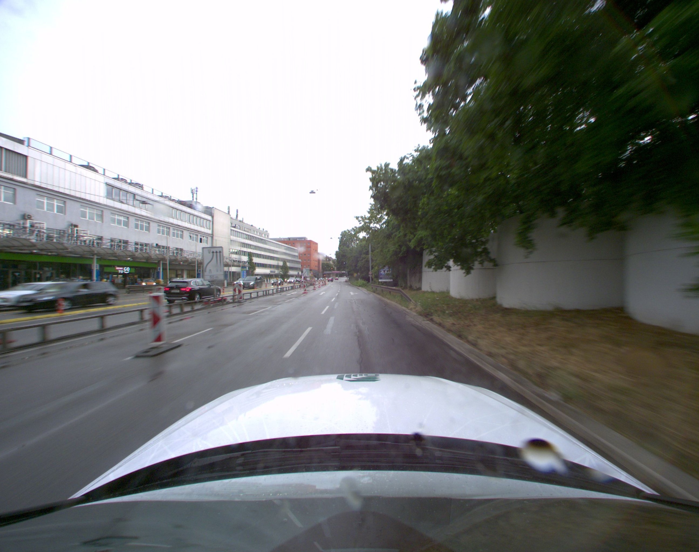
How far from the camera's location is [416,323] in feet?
28.0

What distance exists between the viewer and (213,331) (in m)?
7.57

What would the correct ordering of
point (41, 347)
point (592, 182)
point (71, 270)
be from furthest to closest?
point (71, 270) > point (41, 347) > point (592, 182)

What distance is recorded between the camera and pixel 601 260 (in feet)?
21.3

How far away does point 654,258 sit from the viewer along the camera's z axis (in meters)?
4.53

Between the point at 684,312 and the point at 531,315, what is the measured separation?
3142mm

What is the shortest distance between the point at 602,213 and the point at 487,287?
706 centimetres

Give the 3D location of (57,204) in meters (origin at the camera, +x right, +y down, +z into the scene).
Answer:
(-38.03, -8.78, 33.48)

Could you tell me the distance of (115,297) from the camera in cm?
1600

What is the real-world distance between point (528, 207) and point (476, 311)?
4598mm

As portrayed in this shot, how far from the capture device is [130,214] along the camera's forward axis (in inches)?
1704

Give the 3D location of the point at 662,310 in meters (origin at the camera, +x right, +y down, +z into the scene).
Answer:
(5.19, 0.60, 4.40)

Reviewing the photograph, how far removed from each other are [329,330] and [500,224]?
19.6ft

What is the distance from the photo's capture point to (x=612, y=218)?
4677 mm

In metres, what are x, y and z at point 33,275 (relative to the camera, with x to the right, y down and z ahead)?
(-38.09, 0.06, 31.01)

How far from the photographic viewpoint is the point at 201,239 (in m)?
69.2

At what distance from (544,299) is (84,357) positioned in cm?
1109

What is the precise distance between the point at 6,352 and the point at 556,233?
44.6ft

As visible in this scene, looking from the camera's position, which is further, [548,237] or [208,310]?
[208,310]

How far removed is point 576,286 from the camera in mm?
6803

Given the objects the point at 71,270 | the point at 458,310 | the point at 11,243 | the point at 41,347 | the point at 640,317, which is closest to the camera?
the point at 640,317

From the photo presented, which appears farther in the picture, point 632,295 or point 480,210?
point 480,210
